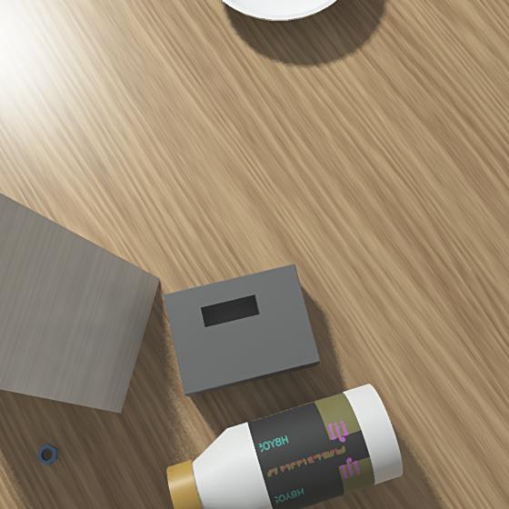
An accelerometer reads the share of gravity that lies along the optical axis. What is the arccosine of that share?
14 degrees

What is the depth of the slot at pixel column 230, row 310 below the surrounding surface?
1.5cm

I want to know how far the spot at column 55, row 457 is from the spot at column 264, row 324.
13.7cm

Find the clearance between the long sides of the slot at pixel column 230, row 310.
1.1cm

